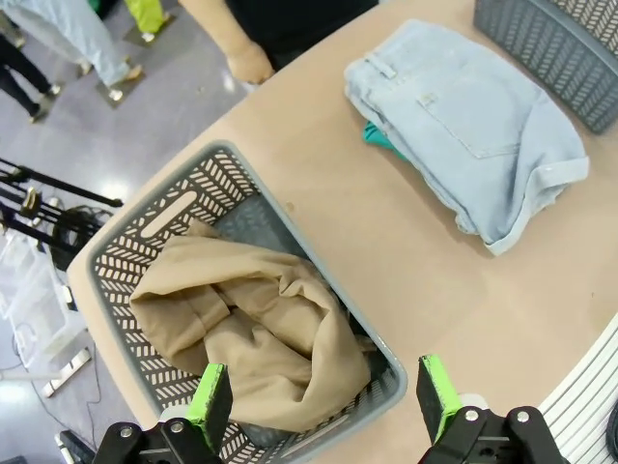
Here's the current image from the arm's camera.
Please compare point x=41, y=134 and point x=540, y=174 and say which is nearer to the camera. point x=540, y=174
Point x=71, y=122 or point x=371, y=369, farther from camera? point x=71, y=122
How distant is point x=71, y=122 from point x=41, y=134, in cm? 37.1 centimetres
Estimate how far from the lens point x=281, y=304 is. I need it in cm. 36.8 centimetres
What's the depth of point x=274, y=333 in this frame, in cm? 37.2 centimetres
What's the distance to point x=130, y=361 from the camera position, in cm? 31.0 centimetres
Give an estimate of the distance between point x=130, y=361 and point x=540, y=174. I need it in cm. 46.9 centimetres
